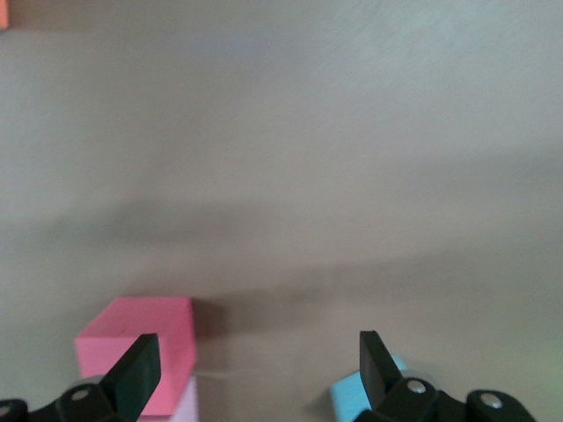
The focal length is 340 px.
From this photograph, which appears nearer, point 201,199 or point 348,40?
point 348,40

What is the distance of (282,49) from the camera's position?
0.738 feet

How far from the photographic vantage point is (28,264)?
267 mm

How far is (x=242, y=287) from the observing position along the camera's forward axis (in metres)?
0.27

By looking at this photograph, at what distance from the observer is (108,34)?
22.2 centimetres

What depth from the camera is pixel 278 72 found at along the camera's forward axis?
0.750ft

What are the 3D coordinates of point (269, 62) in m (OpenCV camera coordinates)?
(-0.009, -0.100, 0.227)

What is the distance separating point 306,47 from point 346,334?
222 millimetres

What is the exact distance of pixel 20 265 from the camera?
267mm

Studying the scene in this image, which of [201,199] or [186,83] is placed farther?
[201,199]

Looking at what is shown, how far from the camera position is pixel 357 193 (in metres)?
0.25

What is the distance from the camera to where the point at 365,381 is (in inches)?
5.50

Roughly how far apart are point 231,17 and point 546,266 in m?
0.30

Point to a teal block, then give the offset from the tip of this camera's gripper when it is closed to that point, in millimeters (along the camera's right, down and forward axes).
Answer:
(352, 399), offset (67, 94, 114)

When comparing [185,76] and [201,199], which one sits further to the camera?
[201,199]

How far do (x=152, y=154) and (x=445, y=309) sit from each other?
0.26 metres

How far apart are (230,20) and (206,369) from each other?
0.894 ft

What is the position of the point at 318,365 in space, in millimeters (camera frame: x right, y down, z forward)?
(30, 131, 291)
